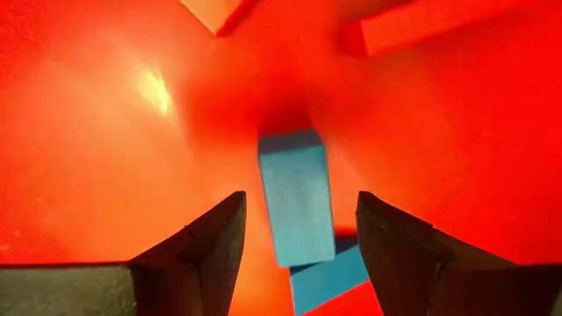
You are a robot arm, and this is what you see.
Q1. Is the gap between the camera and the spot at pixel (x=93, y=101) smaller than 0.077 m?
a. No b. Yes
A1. a

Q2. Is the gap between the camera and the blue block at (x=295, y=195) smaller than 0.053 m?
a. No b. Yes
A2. a

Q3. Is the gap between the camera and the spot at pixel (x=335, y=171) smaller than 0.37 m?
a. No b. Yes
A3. b

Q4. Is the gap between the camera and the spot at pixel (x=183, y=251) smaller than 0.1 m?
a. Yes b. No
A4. a

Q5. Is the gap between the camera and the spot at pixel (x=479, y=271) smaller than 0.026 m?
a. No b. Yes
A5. a

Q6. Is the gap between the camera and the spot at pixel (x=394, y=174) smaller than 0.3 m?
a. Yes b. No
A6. a

